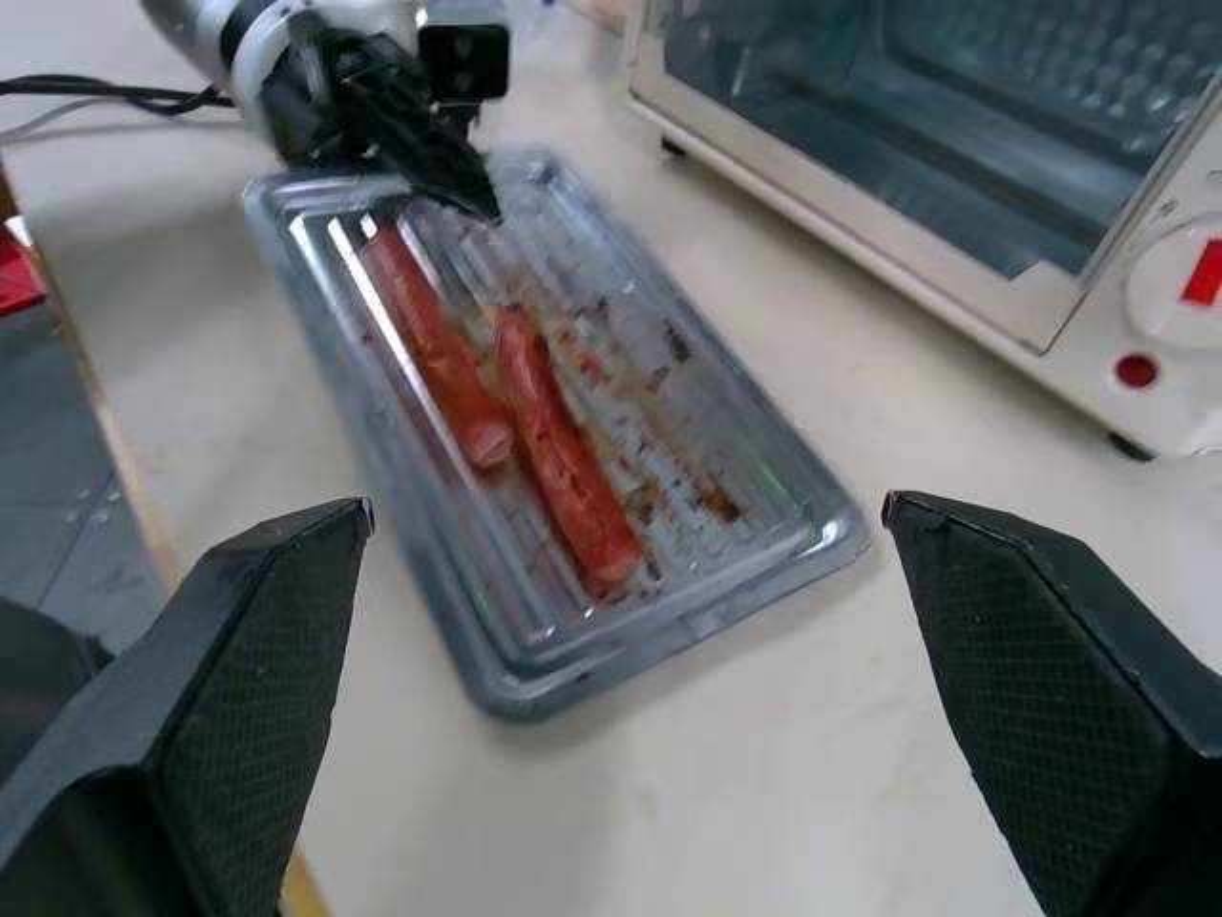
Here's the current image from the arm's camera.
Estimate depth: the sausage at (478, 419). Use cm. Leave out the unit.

26.8

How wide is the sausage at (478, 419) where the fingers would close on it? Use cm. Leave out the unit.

2.1

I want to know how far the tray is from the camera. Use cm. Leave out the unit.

26.7

